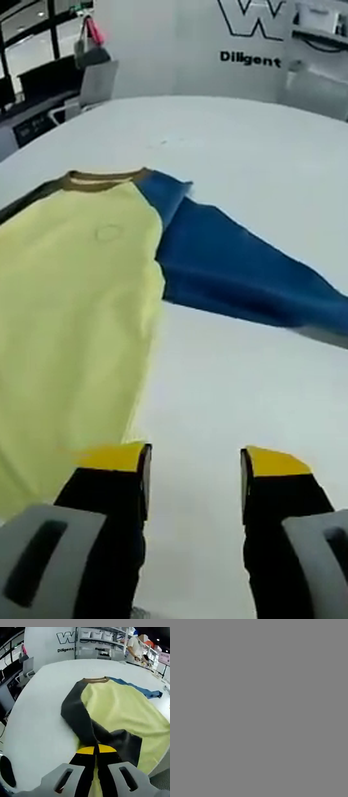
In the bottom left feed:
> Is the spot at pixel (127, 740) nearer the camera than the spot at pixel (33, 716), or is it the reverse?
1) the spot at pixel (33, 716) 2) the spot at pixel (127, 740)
2
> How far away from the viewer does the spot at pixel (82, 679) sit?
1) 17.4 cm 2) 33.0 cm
2
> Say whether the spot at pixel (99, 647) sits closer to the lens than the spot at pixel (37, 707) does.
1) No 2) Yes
1
